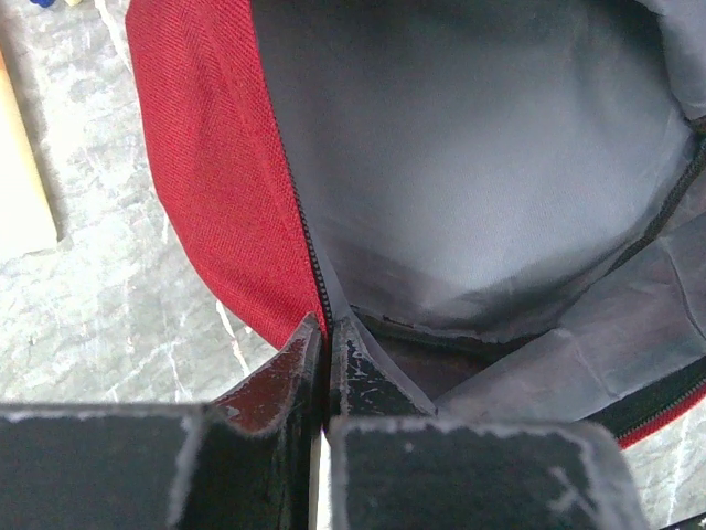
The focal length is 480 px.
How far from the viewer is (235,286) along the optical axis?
0.607 feet

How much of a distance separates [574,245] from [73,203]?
9.50 inches

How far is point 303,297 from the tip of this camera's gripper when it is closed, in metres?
0.012

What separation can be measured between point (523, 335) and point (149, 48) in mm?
204

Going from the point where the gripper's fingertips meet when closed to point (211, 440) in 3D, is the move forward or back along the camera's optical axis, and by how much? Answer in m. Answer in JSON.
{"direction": "back", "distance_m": 0.114}

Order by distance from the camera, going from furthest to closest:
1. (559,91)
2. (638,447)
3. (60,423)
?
(638,447)
(559,91)
(60,423)

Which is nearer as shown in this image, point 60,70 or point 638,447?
point 60,70

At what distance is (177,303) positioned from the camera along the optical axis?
23.5cm

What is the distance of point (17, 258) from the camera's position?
0.226 meters

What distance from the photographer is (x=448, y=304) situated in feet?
0.758

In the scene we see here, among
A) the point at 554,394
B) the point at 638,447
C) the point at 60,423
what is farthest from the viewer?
the point at 638,447

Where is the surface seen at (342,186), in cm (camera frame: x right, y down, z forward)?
(-0.5, -3.6, 22.1)

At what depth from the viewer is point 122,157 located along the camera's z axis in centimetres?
22.3

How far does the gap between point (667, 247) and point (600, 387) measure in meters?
0.080

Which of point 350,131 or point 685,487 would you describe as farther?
point 685,487

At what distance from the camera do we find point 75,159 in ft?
0.727

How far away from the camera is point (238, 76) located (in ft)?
0.404

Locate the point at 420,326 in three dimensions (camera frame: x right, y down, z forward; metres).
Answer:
(0.033, 0.030, 0.233)

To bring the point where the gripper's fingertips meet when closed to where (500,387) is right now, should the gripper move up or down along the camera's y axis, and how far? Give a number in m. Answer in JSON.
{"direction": "down", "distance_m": 0.035}

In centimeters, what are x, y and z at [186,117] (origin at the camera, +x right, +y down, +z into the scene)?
(-5.9, -5.2, 16.9)

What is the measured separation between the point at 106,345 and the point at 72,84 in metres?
0.124

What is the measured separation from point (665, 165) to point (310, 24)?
17.9 centimetres

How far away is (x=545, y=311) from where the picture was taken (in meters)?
0.237

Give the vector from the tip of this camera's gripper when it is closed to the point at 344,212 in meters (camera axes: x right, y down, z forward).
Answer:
(0.003, -0.043, 0.074)

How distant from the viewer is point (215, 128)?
162 millimetres

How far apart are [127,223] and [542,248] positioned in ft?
0.657

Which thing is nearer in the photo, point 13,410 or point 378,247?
point 13,410
